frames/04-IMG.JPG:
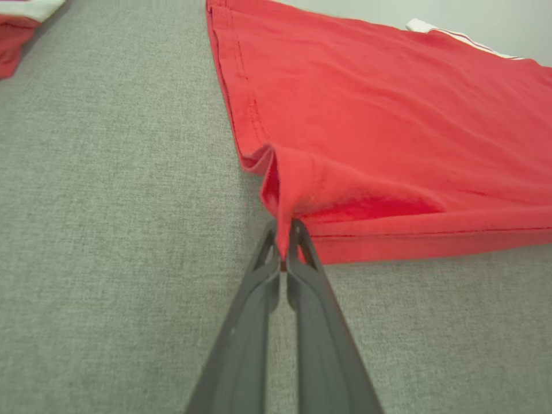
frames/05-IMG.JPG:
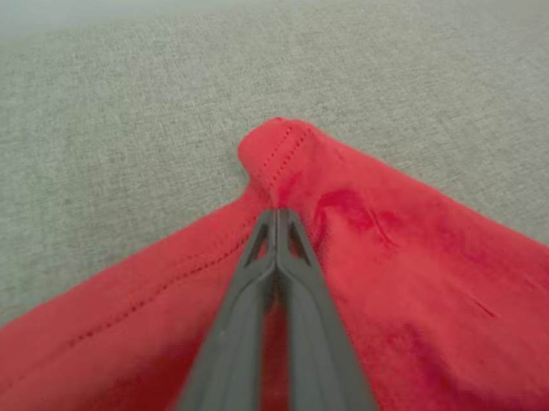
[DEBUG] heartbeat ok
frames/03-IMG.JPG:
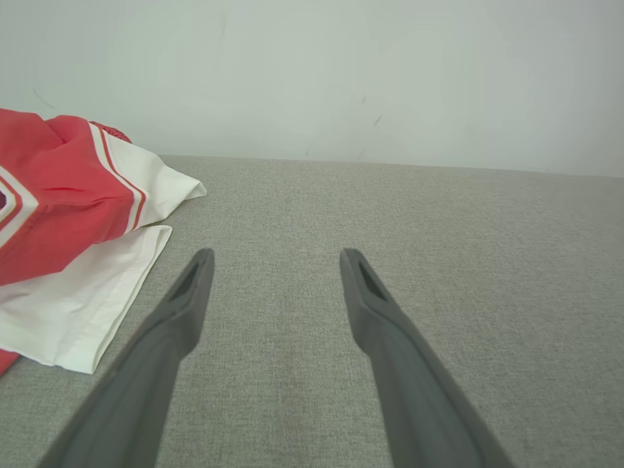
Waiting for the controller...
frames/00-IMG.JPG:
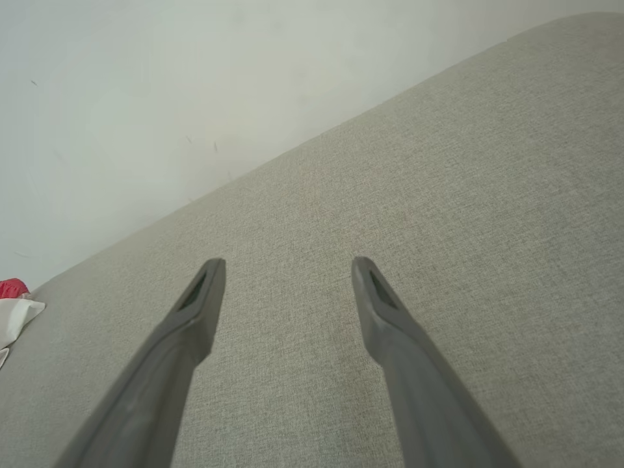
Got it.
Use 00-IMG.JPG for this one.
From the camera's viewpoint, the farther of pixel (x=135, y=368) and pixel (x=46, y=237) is pixel (x=46, y=237).
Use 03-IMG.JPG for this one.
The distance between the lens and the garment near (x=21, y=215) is 15.7 centimetres.
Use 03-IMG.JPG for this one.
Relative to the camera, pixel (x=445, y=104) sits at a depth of 56.1 centimetres.
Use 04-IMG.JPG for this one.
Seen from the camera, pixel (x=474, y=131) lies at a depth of 21.3 centimetres.
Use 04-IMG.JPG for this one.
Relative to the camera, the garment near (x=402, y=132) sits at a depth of 19.5 centimetres.
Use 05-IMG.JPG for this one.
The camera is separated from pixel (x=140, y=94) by 12.7 centimetres.
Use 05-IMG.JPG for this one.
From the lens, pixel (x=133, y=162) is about 11.1 centimetres away.
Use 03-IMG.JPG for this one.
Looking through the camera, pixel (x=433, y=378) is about 6.6 centimetres away.
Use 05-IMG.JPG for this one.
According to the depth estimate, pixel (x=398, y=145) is 12.7 centimetres from the camera.
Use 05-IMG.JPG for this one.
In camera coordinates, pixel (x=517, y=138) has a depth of 14.5 centimetres.
